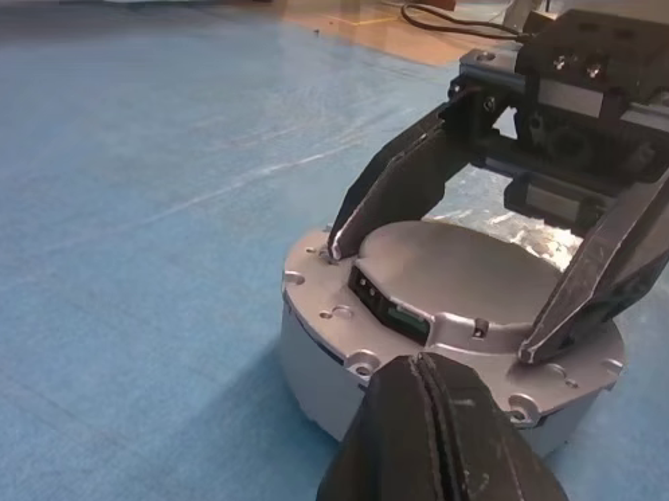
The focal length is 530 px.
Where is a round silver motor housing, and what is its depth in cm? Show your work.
Location: (469, 292)
Edge pixels: (282, 321), (624, 348)
Span in pixels = √((624 - 282)² + (348 - 321)²) = 343 px
Actual span ≈ 8.6 cm
Distance = focal length × actual span / span in pixels = 530 × 8.6 / 343 = 13.3 cm
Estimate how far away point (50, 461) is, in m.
0.128
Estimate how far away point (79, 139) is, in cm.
28.2
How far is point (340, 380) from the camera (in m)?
0.120
